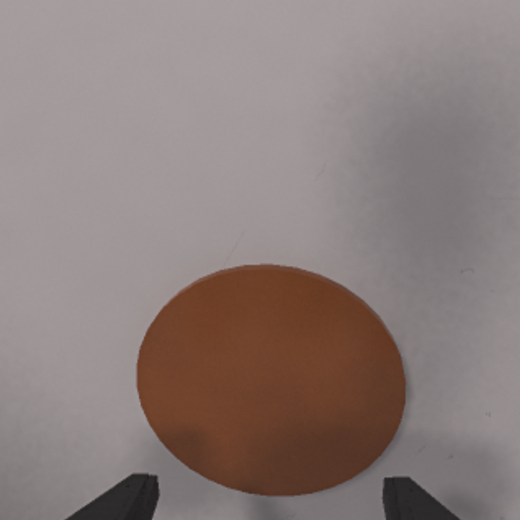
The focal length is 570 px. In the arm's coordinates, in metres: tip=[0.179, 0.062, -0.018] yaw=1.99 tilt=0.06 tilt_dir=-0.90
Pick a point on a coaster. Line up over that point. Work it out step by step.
Coaster: at (272, 380)
Spot straight below the gripper: (283, 404)
Gap right in the image ~ -0.004 m
Gap up in the image ~ 0.009 m
Image right, in the arm's axes = (cos(yaw), sin(yaw)) = (cos(1.99), sin(1.99)) = (-0.407, 0.913)
Image up, in the arm's axes = (-sin(yaw), cos(yaw)) = (-0.913, -0.407)
Move = gap right * image right + gap up * image up = -0.004 * (-0.407, 0.913) + 0.009 * (-0.913, -0.407) = (-0.007, -0.007) m
Target = tip + move = (0.179, 0.062) + (-0.007, -0.007) = (0.172, 0.055) m
Distance to move = sqrt((-0.007)**2 + (-0.007)**2) = 0.010 m
Lined up already (within 0.02 m)? 0.010 < 0.02, so yes
